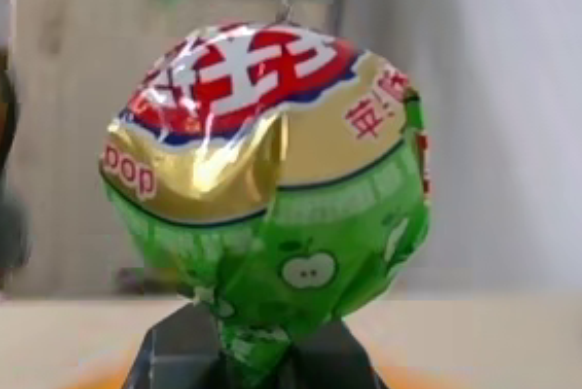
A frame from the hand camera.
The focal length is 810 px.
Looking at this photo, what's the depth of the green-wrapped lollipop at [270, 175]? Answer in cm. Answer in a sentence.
Looking through the camera, the green-wrapped lollipop at [270, 175] is about 6.7 centimetres away.
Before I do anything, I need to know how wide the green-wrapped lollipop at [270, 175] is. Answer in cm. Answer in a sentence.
In reality, the green-wrapped lollipop at [270, 175] is 2.9 centimetres wide.
